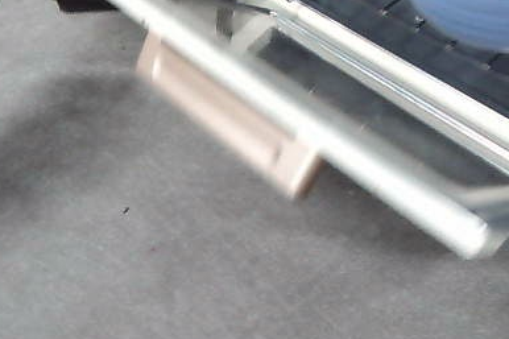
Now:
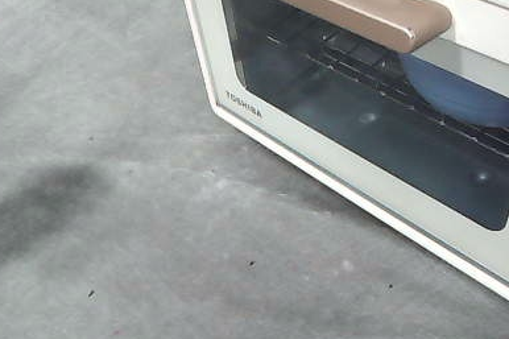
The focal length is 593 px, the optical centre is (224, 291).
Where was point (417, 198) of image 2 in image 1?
[477, 101]
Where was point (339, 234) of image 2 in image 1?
[387, 145]
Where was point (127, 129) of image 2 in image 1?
hidden
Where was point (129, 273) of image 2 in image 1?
[165, 189]
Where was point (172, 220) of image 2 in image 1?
[208, 134]
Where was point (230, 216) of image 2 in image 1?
hidden
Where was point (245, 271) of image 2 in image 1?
hidden
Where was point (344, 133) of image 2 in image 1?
[398, 30]
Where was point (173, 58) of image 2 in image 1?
out of view
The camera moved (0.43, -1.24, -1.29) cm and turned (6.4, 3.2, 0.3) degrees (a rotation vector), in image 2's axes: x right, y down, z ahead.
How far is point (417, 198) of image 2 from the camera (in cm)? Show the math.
Match in image 1: (477, 101)
Lens distortion: small
With the camera's turn undone = (477, 101) rotated by (-6.4, -3.2, -0.3) degrees = (431, 174)
Parallax in y = 174 − 198 = -24 px
Pixels from centre = 174 − 291 = -117 px
Depth = (focal length × move down − pixels from centre × move ahead) / parallax = (593 × (-1.24) − (-117) × (-1.29)) / (-24) = (-735.32 − 150.93) / (-24) = -886.25 / (-24) = 36.9 cm
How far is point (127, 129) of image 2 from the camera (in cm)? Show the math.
Match in image 1: hidden, so can't triangulate
Depth ≈ 55.1 cm
